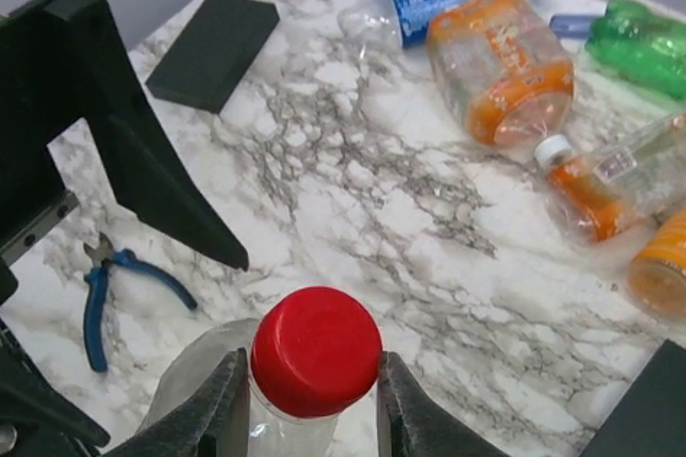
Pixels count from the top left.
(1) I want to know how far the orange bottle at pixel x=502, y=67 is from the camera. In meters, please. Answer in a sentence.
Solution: It's 0.533 m away.
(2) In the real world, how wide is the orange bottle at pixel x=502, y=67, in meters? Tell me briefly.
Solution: Around 0.115 m across.
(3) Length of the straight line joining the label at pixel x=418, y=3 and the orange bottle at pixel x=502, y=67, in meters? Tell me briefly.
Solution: Estimated: 0.138 m.
